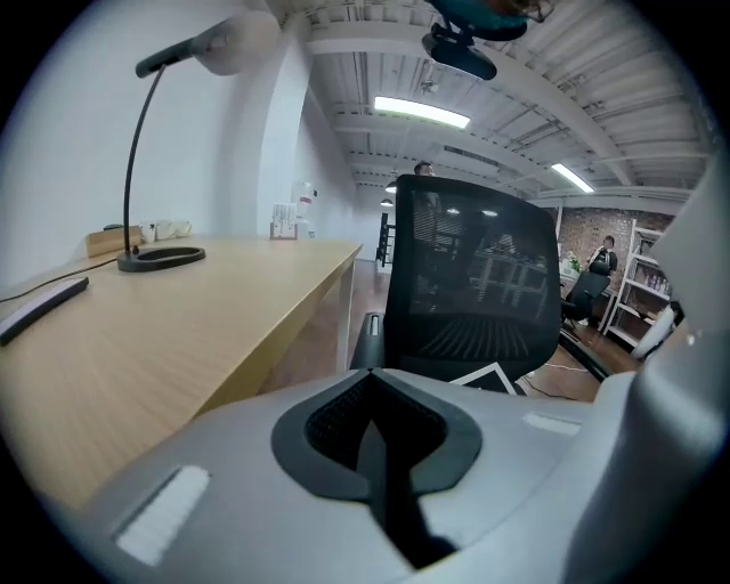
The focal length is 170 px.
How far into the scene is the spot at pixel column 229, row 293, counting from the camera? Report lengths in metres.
0.13 meters.
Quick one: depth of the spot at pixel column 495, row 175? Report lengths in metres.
3.19 meters.
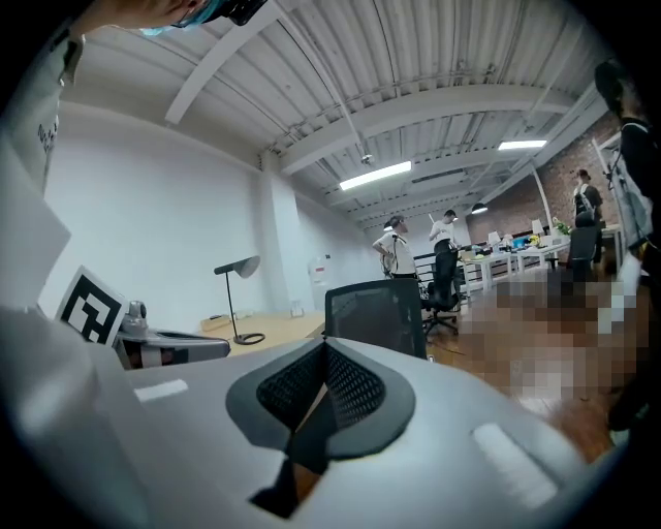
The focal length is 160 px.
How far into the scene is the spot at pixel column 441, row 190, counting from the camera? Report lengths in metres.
3.71 meters.
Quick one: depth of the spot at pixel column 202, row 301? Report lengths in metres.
1.14 meters.
